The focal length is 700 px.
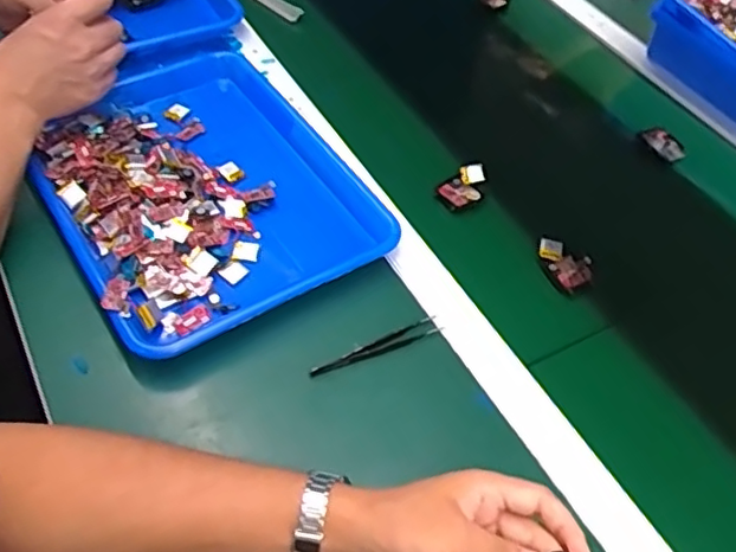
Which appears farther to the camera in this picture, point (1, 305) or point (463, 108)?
point (463, 108)

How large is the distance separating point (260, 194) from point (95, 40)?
0.19m

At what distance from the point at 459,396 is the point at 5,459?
0.31 meters

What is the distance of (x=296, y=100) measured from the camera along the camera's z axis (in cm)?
75.7

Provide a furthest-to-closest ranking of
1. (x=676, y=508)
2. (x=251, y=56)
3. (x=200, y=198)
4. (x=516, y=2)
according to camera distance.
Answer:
(x=516, y=2) > (x=251, y=56) > (x=200, y=198) > (x=676, y=508)

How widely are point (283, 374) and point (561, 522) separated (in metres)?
0.23

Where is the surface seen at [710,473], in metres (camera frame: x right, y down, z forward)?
(0.259, 0.149, 0.533)

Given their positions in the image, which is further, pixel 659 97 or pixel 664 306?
pixel 664 306

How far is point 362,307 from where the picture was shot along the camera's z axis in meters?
0.57

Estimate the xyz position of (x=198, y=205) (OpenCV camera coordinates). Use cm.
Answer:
(-15.0, -6.2, 62.3)

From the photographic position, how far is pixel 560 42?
46.42 inches

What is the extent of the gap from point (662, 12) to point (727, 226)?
52.8cm

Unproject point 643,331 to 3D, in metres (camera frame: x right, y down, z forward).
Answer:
(0.505, 0.101, 1.293)

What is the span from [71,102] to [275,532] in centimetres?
40.4

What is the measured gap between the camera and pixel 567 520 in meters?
0.41

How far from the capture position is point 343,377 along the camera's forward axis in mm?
542

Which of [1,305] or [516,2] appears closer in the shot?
[1,305]

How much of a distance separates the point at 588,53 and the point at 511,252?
70.4 cm

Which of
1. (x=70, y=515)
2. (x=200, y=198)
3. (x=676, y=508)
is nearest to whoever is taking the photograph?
(x=70, y=515)

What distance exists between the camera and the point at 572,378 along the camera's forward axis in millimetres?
575

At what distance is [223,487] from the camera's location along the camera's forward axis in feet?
1.38

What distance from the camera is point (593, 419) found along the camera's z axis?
1.853 ft

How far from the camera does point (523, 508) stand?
42.4 centimetres
